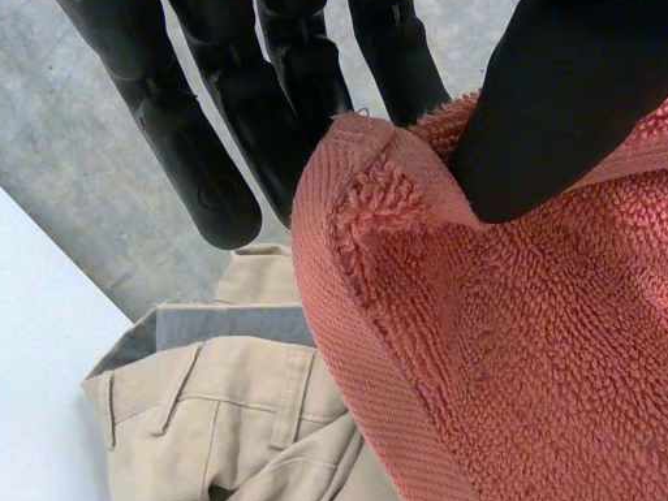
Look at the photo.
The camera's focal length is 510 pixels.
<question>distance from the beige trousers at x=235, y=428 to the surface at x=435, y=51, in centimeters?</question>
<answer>~44.6 cm</answer>
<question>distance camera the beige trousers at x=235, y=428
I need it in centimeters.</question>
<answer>That's 27.3 cm.</answer>
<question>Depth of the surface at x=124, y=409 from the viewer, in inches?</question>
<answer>14.7 in, roughly.</answer>
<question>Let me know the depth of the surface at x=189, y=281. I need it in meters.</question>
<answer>Maybe 0.603 m.</answer>
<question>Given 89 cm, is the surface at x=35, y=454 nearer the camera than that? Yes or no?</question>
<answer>Yes.</answer>
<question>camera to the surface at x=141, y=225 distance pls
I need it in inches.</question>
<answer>22.8 in or so.</answer>
